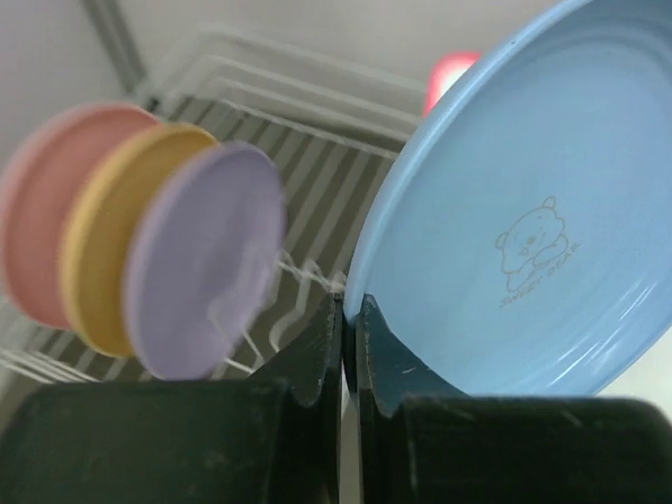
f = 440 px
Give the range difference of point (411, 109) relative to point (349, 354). 432 mm
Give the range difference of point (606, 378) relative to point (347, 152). -349 mm
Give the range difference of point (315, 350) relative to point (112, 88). -474 mm
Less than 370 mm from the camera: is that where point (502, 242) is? Yep
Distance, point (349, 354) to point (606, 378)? 181 mm
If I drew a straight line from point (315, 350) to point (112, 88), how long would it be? 600 mm
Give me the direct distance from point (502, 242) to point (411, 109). 400 mm
